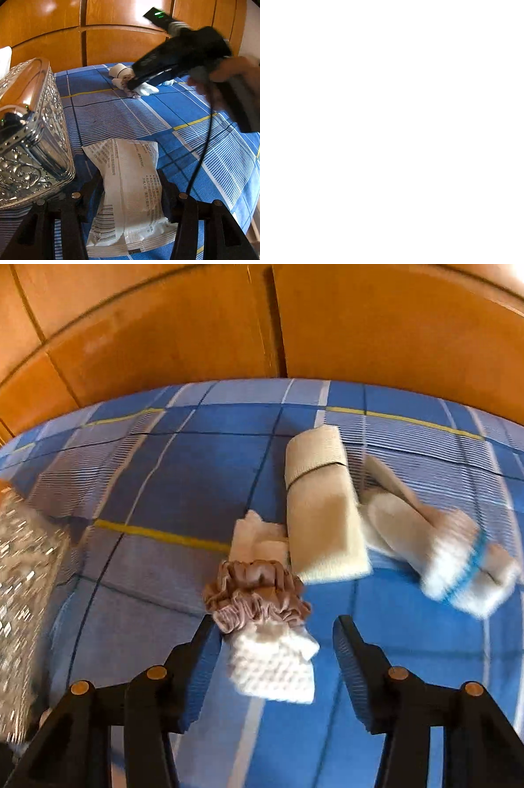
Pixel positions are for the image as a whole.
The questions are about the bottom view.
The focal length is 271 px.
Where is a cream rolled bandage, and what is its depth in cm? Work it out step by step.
Location: (324, 510)
Opposite edges: (286, 512), (357, 498)
Size in the image = sqrt((357 - 286)^2 + (512 - 498)^2) = 72 px
Real size ≈ 4.2 cm
Depth = focal length * real size / size in the image = 271 * 4.2 / 72 = 15.8 cm
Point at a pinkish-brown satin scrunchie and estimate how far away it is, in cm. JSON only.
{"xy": [256, 595], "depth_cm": 11.4}
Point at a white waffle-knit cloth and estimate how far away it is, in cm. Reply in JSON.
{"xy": [272, 663], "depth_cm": 10.5}
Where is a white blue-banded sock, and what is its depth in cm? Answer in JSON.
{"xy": [454, 567], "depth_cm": 11.1}
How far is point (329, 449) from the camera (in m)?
0.161
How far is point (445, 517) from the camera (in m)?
0.119
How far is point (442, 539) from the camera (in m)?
0.113
